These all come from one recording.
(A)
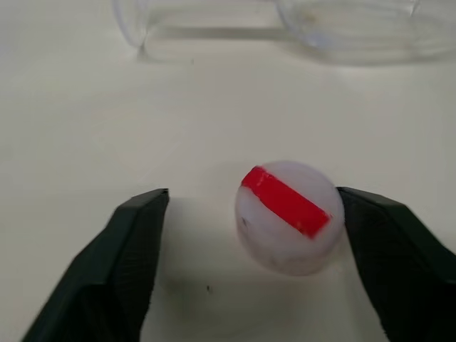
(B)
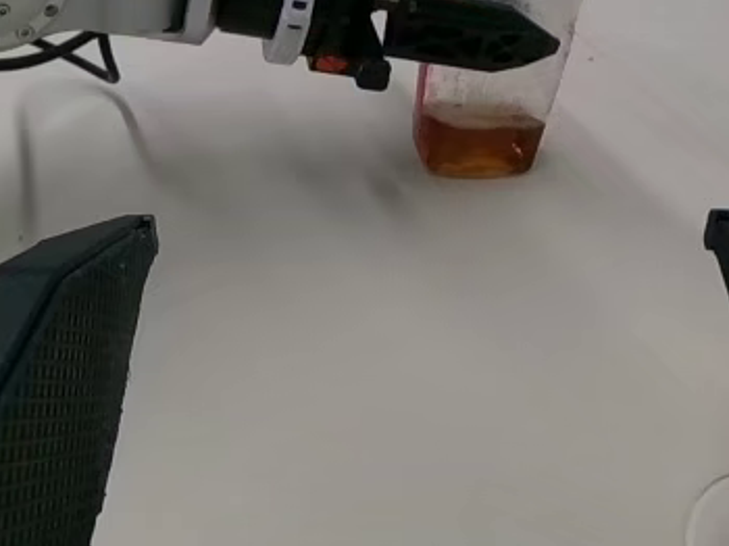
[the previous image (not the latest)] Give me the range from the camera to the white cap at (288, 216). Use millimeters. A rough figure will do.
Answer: Roughly 84mm
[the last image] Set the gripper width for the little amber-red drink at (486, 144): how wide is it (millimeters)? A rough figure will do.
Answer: Roughly 30mm
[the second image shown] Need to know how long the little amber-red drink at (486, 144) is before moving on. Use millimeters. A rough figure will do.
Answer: Roughly 55mm
